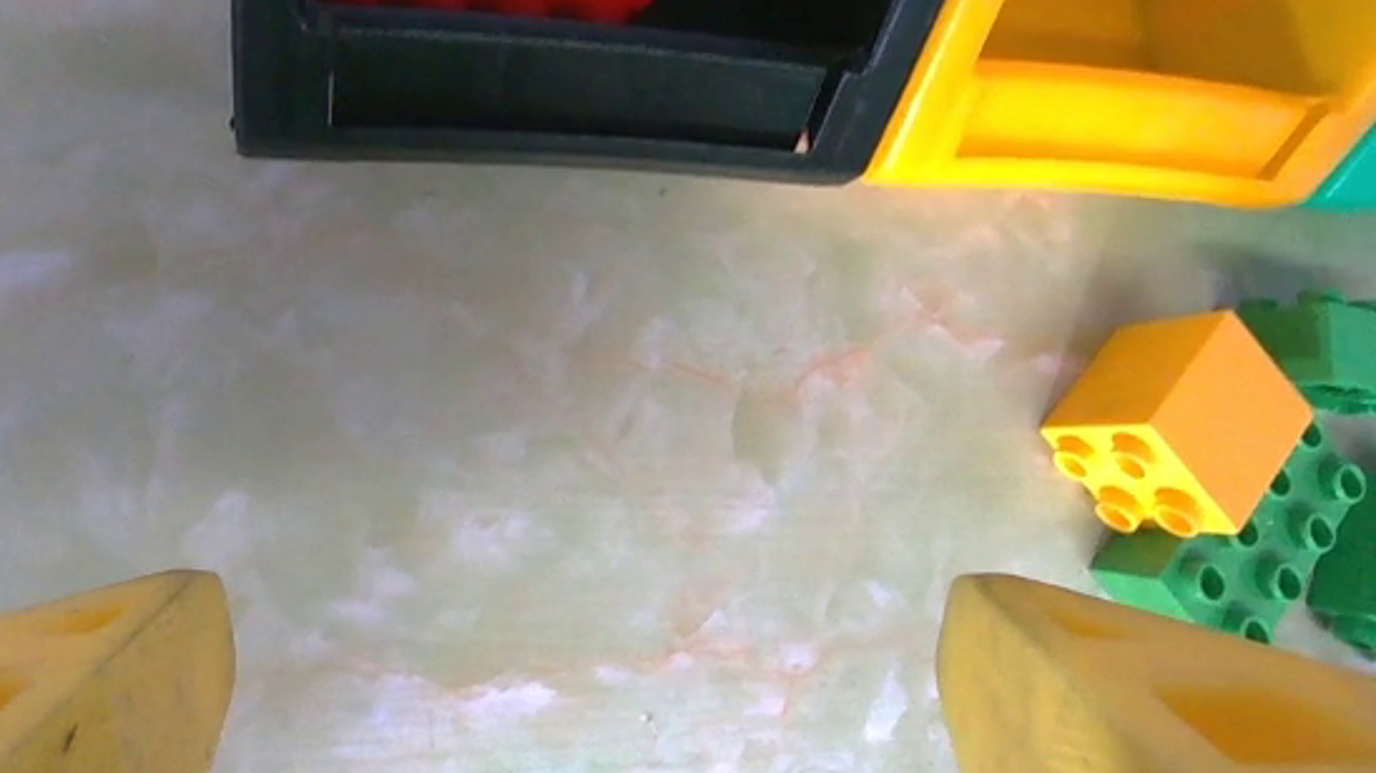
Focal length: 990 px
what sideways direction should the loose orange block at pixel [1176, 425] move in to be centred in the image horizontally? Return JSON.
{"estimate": "left"}
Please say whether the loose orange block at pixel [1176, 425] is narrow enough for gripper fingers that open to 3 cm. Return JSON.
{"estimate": false}
